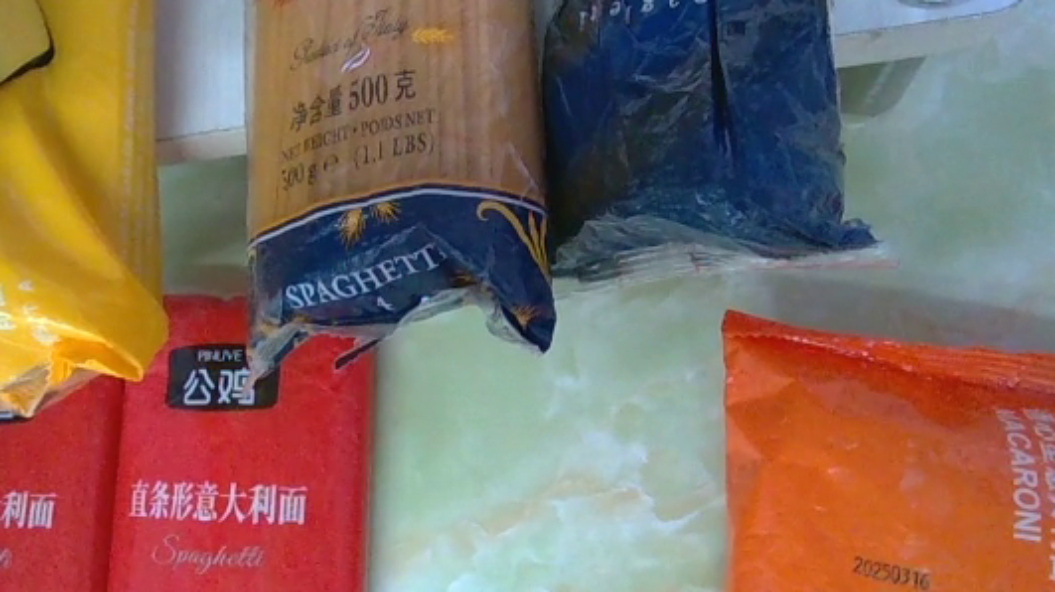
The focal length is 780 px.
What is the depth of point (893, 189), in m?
0.238
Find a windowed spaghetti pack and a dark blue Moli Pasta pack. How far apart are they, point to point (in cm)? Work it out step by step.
Windowed spaghetti pack: at (398, 148), depth ≈ 16.7 cm
Dark blue Moli Pasta pack: at (692, 114), depth ≈ 15.0 cm
Gap across the image ≈ 5.9 cm
Depth gap = 16.7 − 15.0 = 1.7 cm
Straight-line distance = √(gap across the image² + depth gap²) = √(5.9² + 1.7²) = 6.1 cm
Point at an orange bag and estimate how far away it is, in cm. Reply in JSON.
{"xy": [897, 467], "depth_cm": 18.5}
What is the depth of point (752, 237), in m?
0.148
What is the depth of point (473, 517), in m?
0.248
